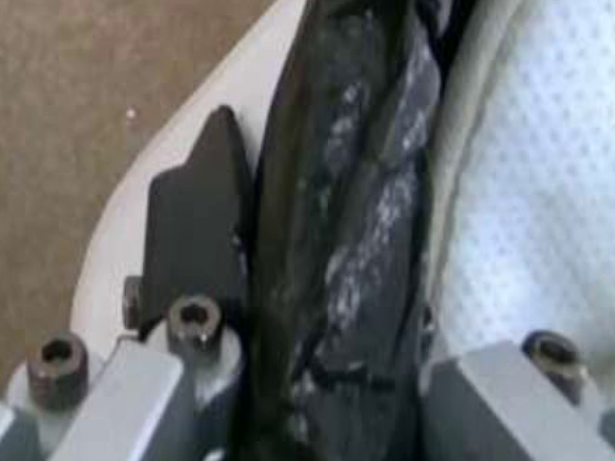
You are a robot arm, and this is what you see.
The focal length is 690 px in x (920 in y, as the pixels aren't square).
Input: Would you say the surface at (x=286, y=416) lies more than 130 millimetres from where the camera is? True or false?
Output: false
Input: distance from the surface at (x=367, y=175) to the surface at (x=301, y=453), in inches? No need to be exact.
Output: 1 inch
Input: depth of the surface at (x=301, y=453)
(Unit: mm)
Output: 91 millimetres
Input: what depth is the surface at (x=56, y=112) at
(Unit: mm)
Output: 422 millimetres
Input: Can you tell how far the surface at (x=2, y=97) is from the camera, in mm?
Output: 404 millimetres
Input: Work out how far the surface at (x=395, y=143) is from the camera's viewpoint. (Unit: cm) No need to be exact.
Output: 9 centimetres
